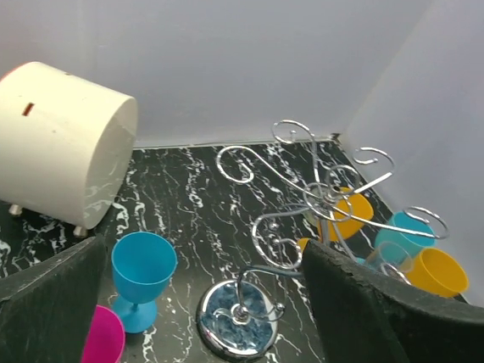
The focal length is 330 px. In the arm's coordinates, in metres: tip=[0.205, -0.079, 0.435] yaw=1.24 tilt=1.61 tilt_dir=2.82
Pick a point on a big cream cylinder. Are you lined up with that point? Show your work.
Big cream cylinder: at (55, 135)
Going straight down, the gripper lands: below the image
Gap right in the image ~ -0.162 m
Gap up in the image ~ 0.286 m
Image right, in the arm's axes = (cos(yaw), sin(yaw)) = (cos(1.24), sin(1.24)) = (0.325, 0.946)
Image up, in the arm's axes = (-sin(yaw), cos(yaw)) = (-0.946, 0.325)
Move = gap right * image right + gap up * image up = -0.162 * (0.325, 0.946) + 0.286 * (-0.946, 0.325) = (-0.323, -0.060) m
Target = tip + move = (0.205, -0.079) + (-0.323, -0.060) = (-0.118, -0.139) m
Length of the move = sqrt((-0.323)**2 + (-0.060)**2) = 0.329 m
Lined up (within 0.02 m)? 0.329 >= 0.02, so no
